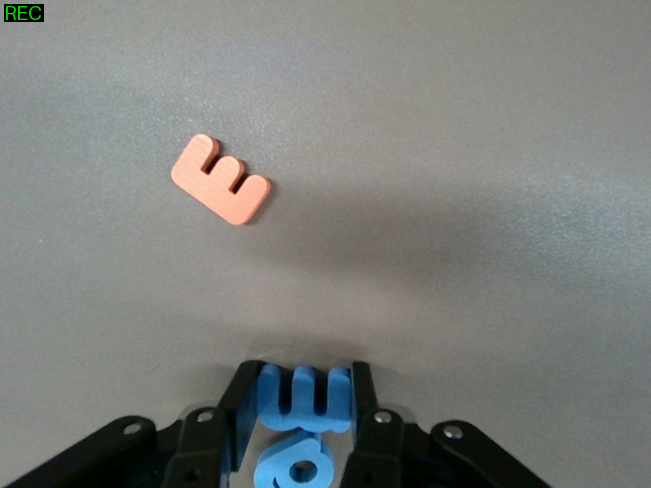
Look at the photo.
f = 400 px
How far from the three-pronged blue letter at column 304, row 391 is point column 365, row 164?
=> They're about 3.5 inches apart.
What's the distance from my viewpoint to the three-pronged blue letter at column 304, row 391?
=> Roughly 5.8 inches from the viewpoint.
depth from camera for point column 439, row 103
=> Roughly 5.5 inches.
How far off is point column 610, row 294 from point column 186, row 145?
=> About 6.7 inches.
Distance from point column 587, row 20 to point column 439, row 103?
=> Approximately 2.2 inches.
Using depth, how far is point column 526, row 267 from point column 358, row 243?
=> Around 2.5 inches.
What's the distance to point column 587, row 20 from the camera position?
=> The camera is 5.3 inches from point column 587, row 20.
